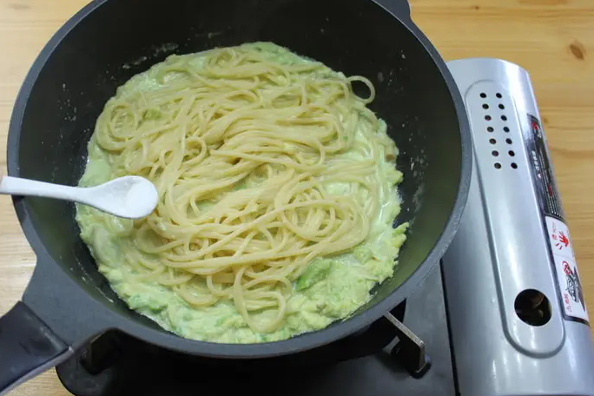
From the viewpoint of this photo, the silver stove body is 19.7 inches away.
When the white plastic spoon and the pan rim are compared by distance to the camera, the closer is the pan rim.
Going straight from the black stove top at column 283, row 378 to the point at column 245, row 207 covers 4.8 inches.
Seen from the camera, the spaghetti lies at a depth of 22.3 inches.
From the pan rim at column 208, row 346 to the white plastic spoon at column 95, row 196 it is 5.1 inches.
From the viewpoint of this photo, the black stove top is 18.9 inches away.
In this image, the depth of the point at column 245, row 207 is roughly 21.6 inches.
